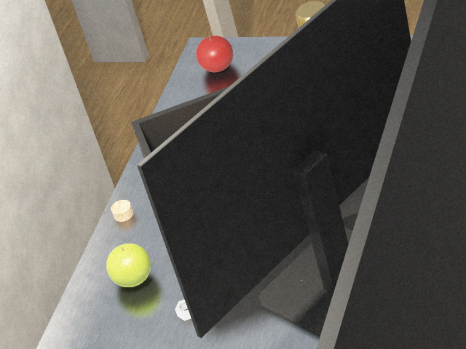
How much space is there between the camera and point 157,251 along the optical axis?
2.50 meters

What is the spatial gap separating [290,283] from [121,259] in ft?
0.98

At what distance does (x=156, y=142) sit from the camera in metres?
2.55

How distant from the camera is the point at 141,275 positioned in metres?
2.41

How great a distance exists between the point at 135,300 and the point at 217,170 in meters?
0.48

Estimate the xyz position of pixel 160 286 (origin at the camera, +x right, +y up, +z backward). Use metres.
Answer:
(-0.128, -0.197, -2.428)

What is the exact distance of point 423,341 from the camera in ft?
6.49

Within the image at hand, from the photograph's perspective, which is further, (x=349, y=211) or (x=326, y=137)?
(x=349, y=211)

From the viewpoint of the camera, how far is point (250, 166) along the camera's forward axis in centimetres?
207.2

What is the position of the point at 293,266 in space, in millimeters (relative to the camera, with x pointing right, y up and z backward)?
(105, -159, -2377)

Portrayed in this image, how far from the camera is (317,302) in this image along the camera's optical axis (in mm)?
2302

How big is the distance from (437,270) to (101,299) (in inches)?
26.15

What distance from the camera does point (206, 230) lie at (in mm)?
2045

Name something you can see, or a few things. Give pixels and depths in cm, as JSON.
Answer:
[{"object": "monitor", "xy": [279, 166], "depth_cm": 212.4}]

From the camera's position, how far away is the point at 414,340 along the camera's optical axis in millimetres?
1926

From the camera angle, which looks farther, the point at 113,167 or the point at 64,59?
the point at 113,167

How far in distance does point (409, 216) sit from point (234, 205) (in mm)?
309
